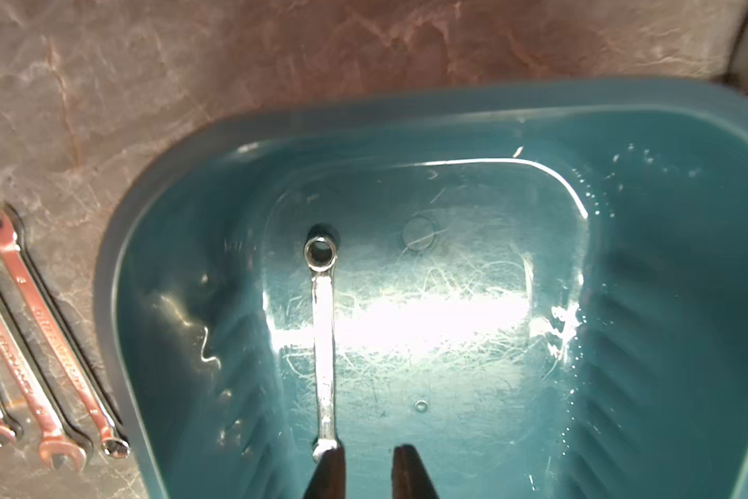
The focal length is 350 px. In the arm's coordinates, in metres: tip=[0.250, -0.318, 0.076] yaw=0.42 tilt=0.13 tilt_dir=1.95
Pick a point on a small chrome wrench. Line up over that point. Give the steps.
Small chrome wrench: at (2, 430)
Going straight down, the gripper lands at: (370, 335)
Offset right in the image ≈ -0.185 m
Offset up in the image ≈ -0.052 m
Image right, in the arm's axes = (cos(yaw), sin(yaw)) = (cos(0.42), sin(0.42)) = (0.913, 0.408)
Image up, in the arm's axes = (-sin(yaw), cos(yaw)) = (-0.408, 0.913)
Move = offset right · image right + offset up · image up = -0.185 · (0.913, 0.408) + (-0.052) · (-0.408, 0.913) = (-0.148, -0.123) m
Target = tip + move = (0.250, -0.318) + (-0.148, -0.123) = (0.102, -0.441) m
Length of the move = √((-0.148)² + (-0.123)²) = 0.192 m
Lined up before the move (within 0.02 m)? 0.192 ≥ 0.02, so no
